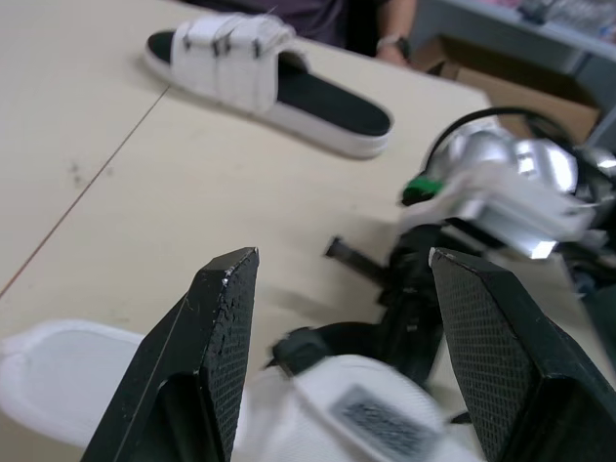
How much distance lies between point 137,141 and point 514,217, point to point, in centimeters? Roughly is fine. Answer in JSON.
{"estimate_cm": 28}
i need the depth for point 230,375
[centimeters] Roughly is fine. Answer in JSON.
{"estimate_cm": 7}
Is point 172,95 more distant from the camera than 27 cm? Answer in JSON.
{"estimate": true}
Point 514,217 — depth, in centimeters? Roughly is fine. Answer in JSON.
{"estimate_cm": 16}
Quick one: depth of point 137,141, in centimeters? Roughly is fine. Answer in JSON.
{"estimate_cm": 31}
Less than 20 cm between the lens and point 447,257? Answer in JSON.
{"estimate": true}
